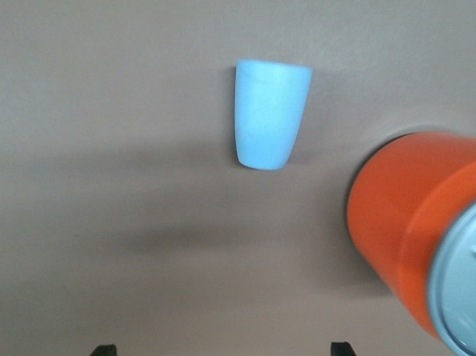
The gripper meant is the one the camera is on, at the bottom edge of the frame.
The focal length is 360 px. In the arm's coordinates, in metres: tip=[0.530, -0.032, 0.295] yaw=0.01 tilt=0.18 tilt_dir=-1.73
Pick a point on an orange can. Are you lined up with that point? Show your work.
Orange can: pixel (446, 209)
Spot straight below the gripper: (244, 198)
Gap right in the picture ≈ 0.151 m
Gap up in the picture ≈ 0.034 m (as if seen from straight overhead; perspective puts the point's pixel below the landing spot)
Picture right, in the arm's axes = (cos(yaw), sin(yaw)) = (cos(0.01), sin(0.01)) = (1.000, 0.010)
Picture up, in the arm's axes = (-sin(yaw), cos(yaw)) = (-0.010, 1.000)
Move = gap right × picture right + gap up × picture up = 0.151 × (1.000, 0.010) + 0.034 × (-0.010, 1.000) = (0.151, 0.036) m
New position = tip + move = (0.530, -0.032) + (0.151, 0.036) = (0.681, 0.004) m
Distance to move = √(0.151² + 0.036²) = 0.155 m
Lined up (within 0.02 m)? 0.155 ≥ 0.02, so no
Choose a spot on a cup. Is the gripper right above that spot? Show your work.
Cup: pixel (272, 89)
Spot straight below the gripper: (244, 198)
Gap right in the picture ≈ 0.029 m
Gap up in the picture ≈ 0.122 m
Picture right, in the arm's axes = (cos(yaw), sin(yaw)) = (cos(0.01), sin(0.01)) = (1.000, 0.010)
Picture up, in the arm's axes = (-sin(yaw), cos(yaw)) = (-0.010, 1.000)
Move = gap right × picture right + gap up × picture up = 0.029 × (1.000, 0.010) + 0.122 × (-0.010, 1.000) = (0.028, 0.122) m
New position = tip + move = (0.530, -0.032) + (0.028, 0.122) = (0.558, 0.090) m
Distance to move = √(0.028² + 0.122²) = 0.125 m
Lined up (within 0.02 m)? 0.125 ≥ 0.02, so no
